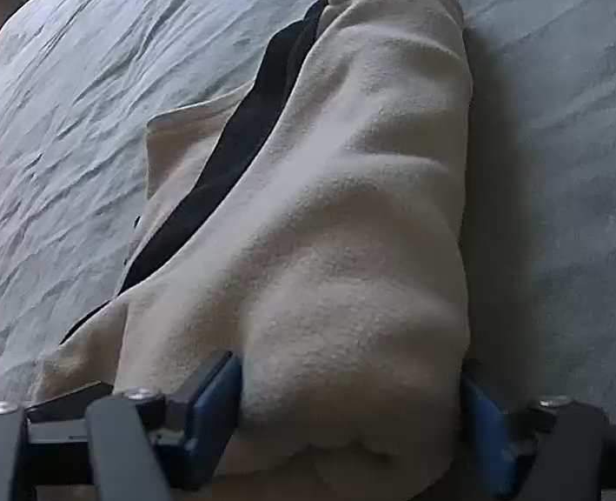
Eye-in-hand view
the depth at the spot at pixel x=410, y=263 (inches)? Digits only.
5.4
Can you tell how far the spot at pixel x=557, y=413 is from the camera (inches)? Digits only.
3.6
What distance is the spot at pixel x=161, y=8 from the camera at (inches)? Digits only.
24.3
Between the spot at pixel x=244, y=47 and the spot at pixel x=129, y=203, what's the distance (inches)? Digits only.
5.0
